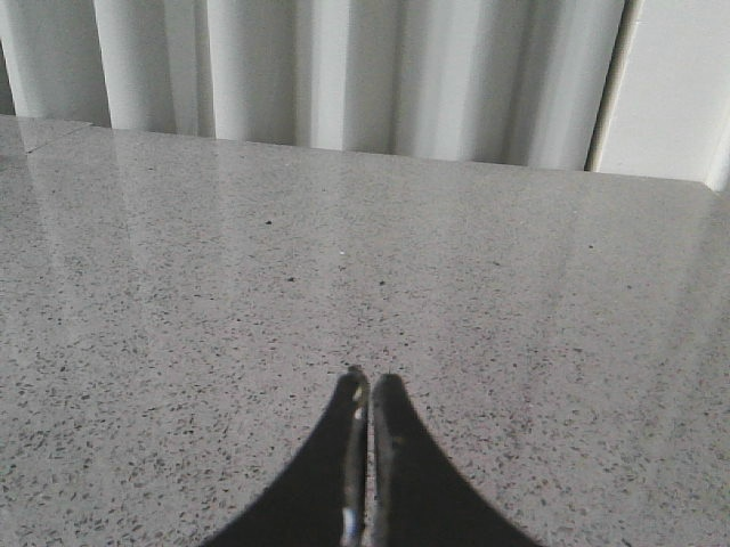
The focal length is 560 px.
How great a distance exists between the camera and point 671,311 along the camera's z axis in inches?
14.07

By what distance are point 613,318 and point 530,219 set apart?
153mm

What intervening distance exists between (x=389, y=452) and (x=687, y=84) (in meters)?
0.60

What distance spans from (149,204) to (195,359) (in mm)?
216

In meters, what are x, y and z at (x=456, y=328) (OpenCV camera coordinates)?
(0.051, 0.039, 0.326)

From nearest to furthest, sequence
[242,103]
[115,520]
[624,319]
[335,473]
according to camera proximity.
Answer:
[335,473] < [115,520] < [624,319] < [242,103]

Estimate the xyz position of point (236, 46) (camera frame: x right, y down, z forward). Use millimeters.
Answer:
(-141, -229, 596)

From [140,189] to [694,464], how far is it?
441mm

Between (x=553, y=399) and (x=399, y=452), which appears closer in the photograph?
(x=399, y=452)

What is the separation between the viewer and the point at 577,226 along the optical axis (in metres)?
0.47

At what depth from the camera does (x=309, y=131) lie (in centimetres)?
64.1

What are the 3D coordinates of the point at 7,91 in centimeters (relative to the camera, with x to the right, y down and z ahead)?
(-42.7, -20.0, 66.4)

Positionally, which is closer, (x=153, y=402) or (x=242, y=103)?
(x=153, y=402)

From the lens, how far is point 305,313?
1.081ft

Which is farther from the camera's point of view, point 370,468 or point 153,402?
point 153,402

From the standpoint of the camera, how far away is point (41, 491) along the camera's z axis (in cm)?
21.3

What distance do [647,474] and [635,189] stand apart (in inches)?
15.37

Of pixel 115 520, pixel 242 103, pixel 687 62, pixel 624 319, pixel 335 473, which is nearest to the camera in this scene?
pixel 335 473

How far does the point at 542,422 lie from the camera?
0.860 feet

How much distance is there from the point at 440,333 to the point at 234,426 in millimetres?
128

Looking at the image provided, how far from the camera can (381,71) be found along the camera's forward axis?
60.1 centimetres

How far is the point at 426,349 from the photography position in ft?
1.00

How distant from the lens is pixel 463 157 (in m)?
0.62
